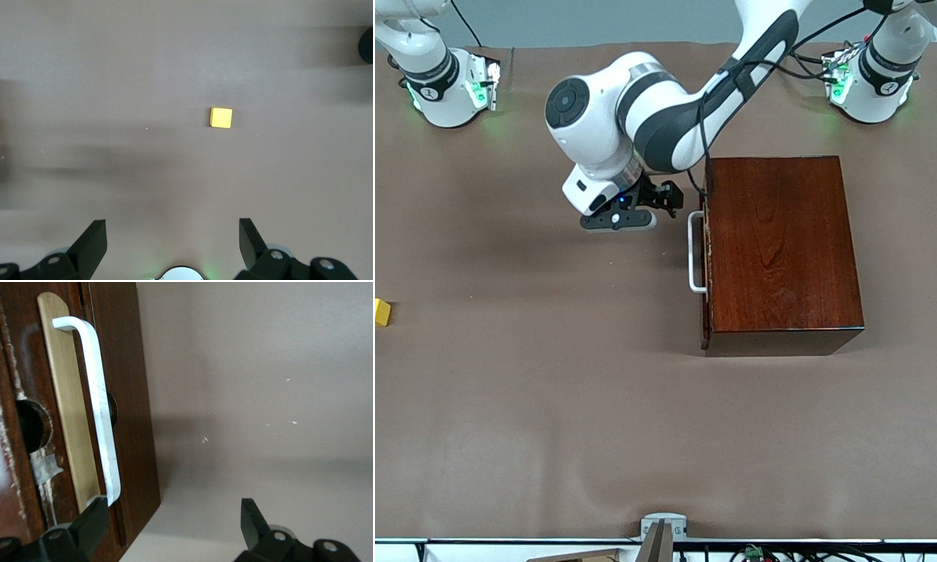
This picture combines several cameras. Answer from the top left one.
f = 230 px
**Quick one: depth of the block located at (220, 117) in centimeters? Return JSON.**
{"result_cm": 59.0}

**Would a 3 centimeters slot accommodate the block located at (220, 117) widthwise? Return JSON.**
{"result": false}

